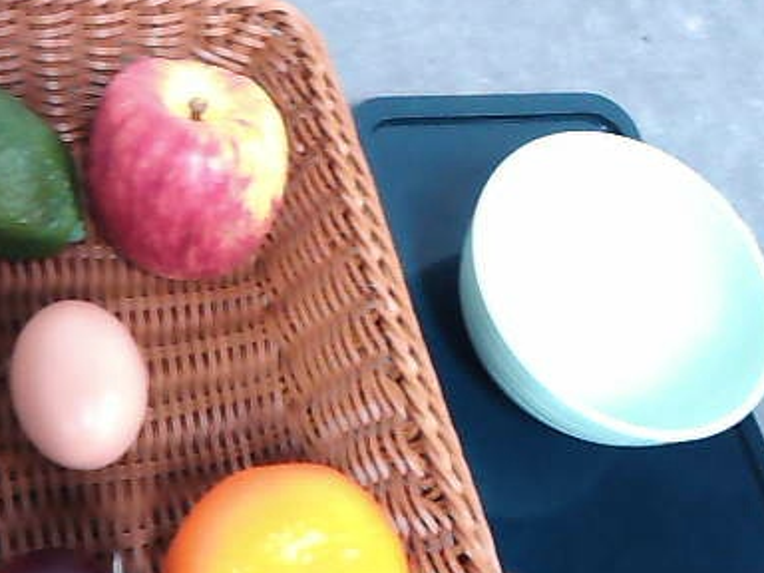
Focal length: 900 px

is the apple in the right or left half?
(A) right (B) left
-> (B) left
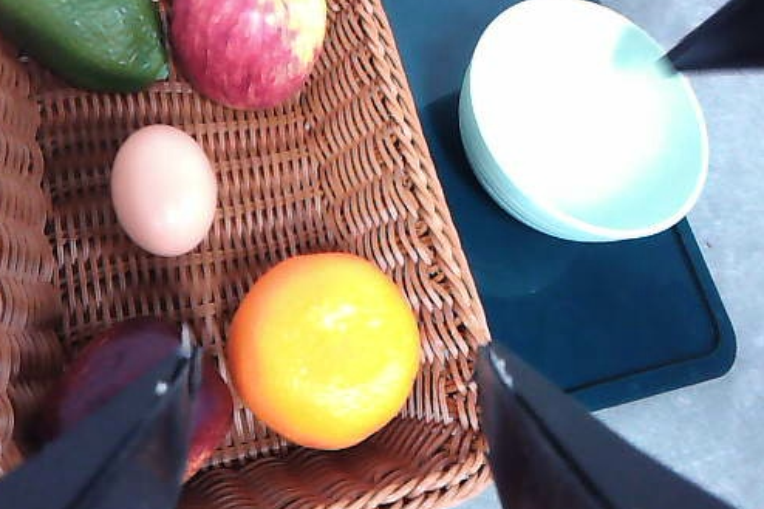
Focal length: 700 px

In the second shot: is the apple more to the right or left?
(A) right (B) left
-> (B) left
